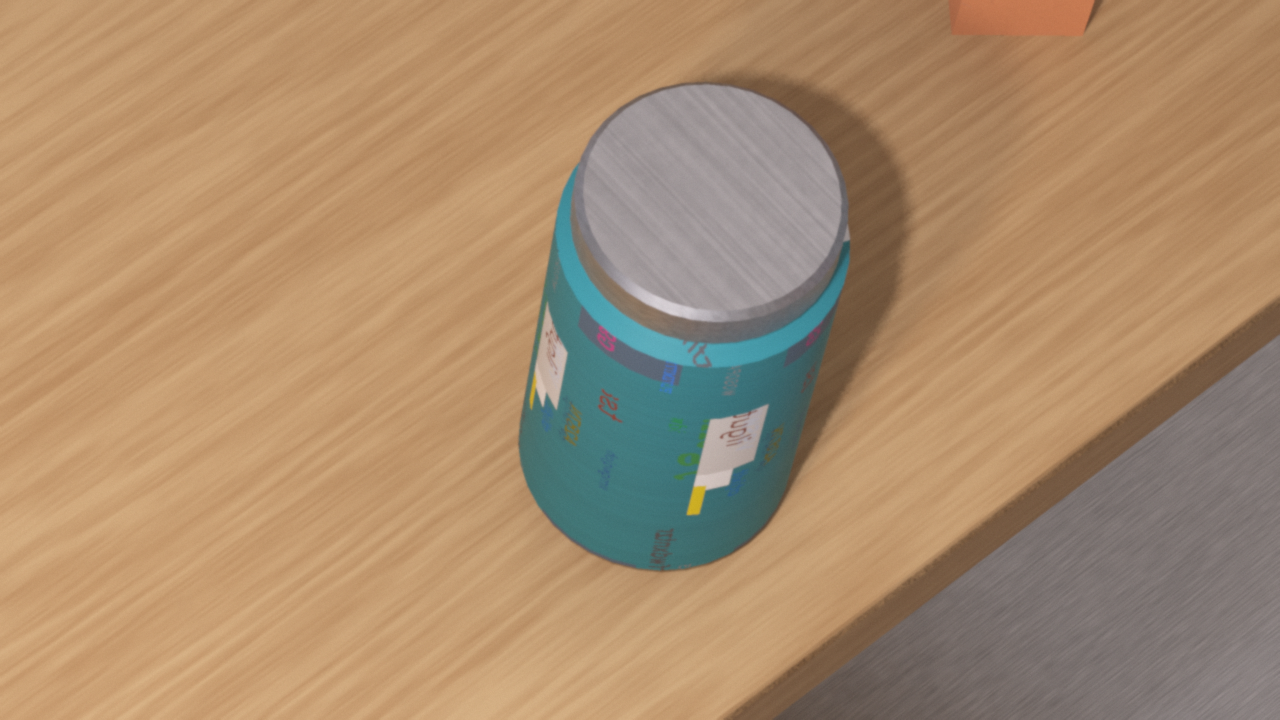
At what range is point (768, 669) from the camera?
1.33m

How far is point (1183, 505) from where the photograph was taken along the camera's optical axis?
7.395 ft

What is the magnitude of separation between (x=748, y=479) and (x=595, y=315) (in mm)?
85

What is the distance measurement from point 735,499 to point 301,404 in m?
0.13

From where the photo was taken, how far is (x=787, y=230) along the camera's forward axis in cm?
123.5

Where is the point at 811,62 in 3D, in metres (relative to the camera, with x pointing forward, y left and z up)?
(1.423, -0.048, 0.083)

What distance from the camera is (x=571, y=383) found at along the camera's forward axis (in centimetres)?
127.6

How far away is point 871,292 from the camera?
1.39 metres

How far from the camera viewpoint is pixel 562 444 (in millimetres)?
1304

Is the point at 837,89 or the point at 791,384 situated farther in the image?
the point at 837,89

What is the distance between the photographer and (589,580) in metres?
1.34

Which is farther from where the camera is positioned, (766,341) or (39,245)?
(39,245)

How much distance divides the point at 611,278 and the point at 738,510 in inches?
4.50

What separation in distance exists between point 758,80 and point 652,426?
0.592 feet

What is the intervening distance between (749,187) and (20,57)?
256mm

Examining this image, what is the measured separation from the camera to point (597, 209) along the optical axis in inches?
48.51

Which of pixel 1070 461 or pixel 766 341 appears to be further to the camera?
pixel 1070 461

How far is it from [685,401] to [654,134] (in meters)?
0.07

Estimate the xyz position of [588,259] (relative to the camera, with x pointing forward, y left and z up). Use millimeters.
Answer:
(1233, 12, 24)

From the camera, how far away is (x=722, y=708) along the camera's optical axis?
1328 mm

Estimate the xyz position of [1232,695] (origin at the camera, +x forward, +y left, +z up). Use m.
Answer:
(2.213, -0.257, -0.146)
